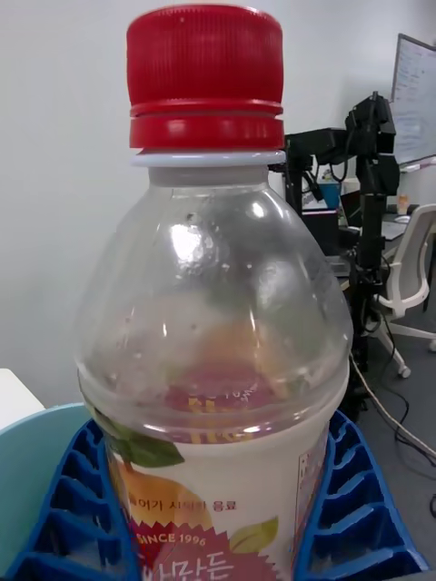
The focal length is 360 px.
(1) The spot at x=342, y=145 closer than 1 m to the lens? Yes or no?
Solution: Yes
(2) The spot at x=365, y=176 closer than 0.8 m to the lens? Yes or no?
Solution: Yes
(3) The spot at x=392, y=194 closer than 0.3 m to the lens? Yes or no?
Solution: No
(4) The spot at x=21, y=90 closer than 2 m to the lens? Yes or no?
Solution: Yes
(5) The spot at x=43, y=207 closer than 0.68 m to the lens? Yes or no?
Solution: No
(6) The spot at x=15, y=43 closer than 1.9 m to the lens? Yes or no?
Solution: Yes
